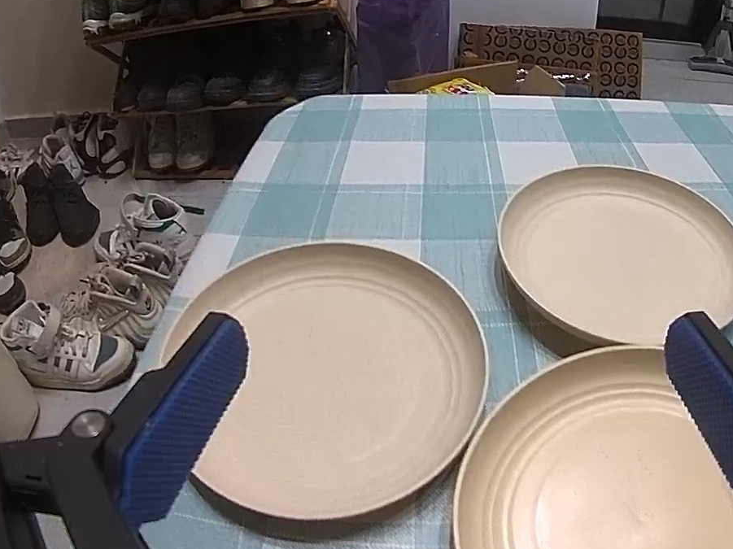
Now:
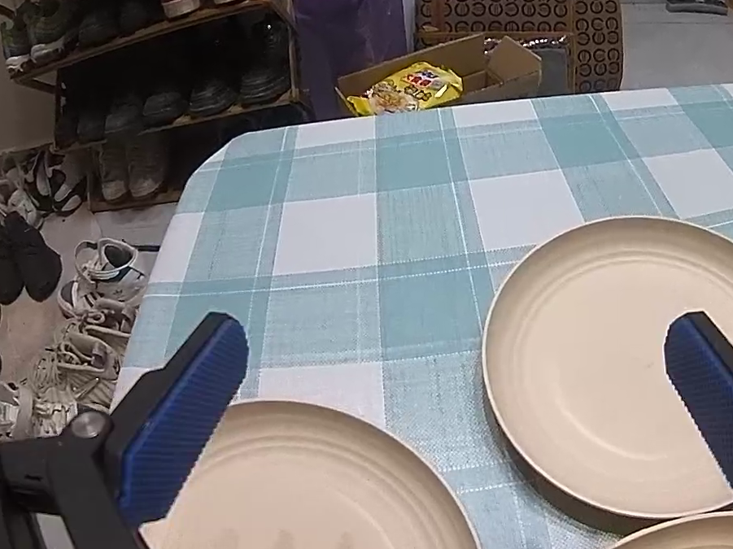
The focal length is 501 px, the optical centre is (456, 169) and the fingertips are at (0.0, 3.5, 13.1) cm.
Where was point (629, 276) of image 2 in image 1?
[611, 206]
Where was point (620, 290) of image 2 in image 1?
[603, 216]
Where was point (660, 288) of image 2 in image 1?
[634, 217]
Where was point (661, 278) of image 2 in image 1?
[635, 211]
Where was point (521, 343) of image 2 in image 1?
[526, 241]
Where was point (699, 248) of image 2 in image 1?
[667, 195]
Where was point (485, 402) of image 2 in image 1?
[500, 272]
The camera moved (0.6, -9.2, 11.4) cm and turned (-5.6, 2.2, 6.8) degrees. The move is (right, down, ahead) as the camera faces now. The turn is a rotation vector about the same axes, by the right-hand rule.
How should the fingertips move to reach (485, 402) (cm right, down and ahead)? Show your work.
Same point in image 1: (500, 272)
Lens distortion: too large to triangulate
Depth ≈ 25.5 cm
Right of the camera ≈ 1.6 cm
Down from the camera ≈ 12.9 cm
From the fingertips = (right, down, depth) - fingertips = (1.6, 12.9, 25.5) - (0.0, 3.5, 13.1) = (1.6, 9.4, 12.4) cm
Between the fingers? no
